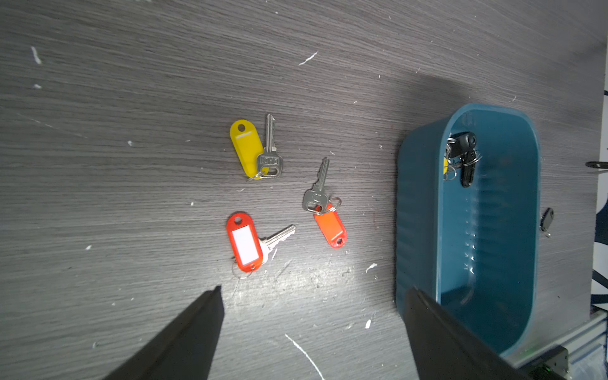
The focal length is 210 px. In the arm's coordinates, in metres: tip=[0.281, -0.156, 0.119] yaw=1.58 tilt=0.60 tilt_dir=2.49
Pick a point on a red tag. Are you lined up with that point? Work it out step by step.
Red tag: pixel (239, 226)
Spot straight below the gripper: (263, 243)
Offset right in the picture: about -0.021 m
Offset up in the picture: about 0.017 m
Picture right, in the arm's axes = (cos(yaw), sin(yaw)) = (cos(1.58), sin(1.58)) = (-0.009, 1.000)
Picture up, in the arm's axes = (-sin(yaw), cos(yaw)) = (-1.000, -0.009)
Move = offset right * picture right + offset up * picture up = -0.021 * (-0.009, 1.000) + 0.017 * (-1.000, -0.009) = (-0.017, -0.021) m
Goal = tip + move = (0.281, -0.156) + (-0.017, -0.021) = (0.264, -0.177) m
Length of the move = sqrt((-0.017)^2 + (-0.021)^2) = 0.027 m
Lined up (within 0.02 m)? 0.027 >= 0.02, so no
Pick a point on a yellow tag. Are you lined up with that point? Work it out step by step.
Yellow tag: pixel (245, 139)
Spot straight below the gripper: (263, 243)
Offset right in the picture: about -0.016 m
Offset up in the picture: about 0.086 m
Picture right, in the arm's axes = (cos(yaw), sin(yaw)) = (cos(1.58), sin(1.58)) = (-0.009, 1.000)
Picture up, in the arm's axes = (-sin(yaw), cos(yaw)) = (-1.000, -0.009)
Move = offset right * picture right + offset up * picture up = -0.016 * (-0.009, 1.000) + 0.086 * (-1.000, -0.009) = (-0.086, -0.017) m
Goal = tip + move = (0.281, -0.156) + (-0.086, -0.017) = (0.195, -0.173) m
Length of the move = sqrt((-0.086)^2 + (-0.017)^2) = 0.088 m
Lined up (within 0.02 m)? 0.088 >= 0.02, so no
